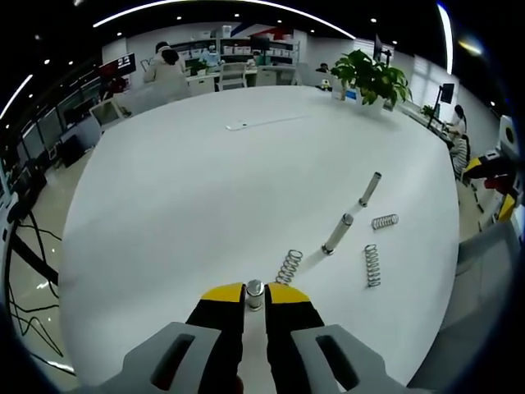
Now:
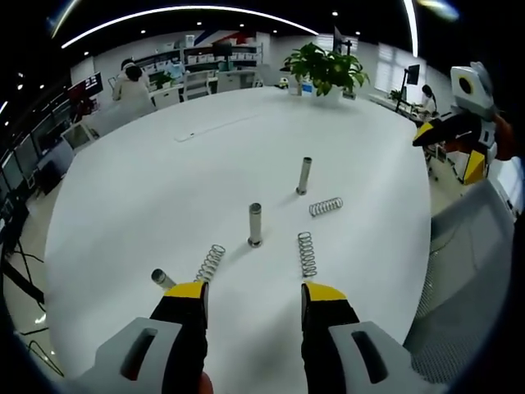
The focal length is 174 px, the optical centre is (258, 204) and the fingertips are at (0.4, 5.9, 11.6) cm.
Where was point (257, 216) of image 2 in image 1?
[347, 227]
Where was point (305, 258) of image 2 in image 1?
[371, 270]
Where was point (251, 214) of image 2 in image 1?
[342, 224]
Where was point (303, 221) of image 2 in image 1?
[366, 233]
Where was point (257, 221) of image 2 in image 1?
[344, 231]
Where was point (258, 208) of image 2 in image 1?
[349, 219]
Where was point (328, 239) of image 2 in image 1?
[387, 253]
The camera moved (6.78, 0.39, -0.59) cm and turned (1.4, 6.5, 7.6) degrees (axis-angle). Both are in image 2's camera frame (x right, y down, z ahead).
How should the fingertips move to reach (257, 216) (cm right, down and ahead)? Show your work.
In image 1: (347, 227)
Lens distortion: too large to triangulate
Depth ≈ 15.8 cm
Right of the camera = (x - centre x) × depth / focal length = (257 - 258) × 15.8 / 174 = -0.1 cm
Down from the camera = (y - centre y) × depth / focal length = (216 - 204) × 15.8 / 174 = 1.1 cm
From the fingertips = (right, down, depth) - fingertips = (-0.1, 1.1, 15.8) - (0.4, 5.9, 11.6) = (-0.5, -4.8, 4.2) cm
If I closed now, would that point be between the fingertips? no
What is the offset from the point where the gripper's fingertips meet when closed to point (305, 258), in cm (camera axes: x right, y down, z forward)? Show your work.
In image 1: (371, 270)
Lens distortion: too large to triangulate
Depth ≈ 18.2 cm
Right of the camera ≈ 5.2 cm
Down from the camera ≈ 6.0 cm
From the fingertips = (right, down, depth) - fingertips = (5.2, 6.0, 18.2) - (0.4, 5.9, 11.6) = (4.8, 0.1, 6.6) cm
If I closed now, would that point be between the fingertips? no
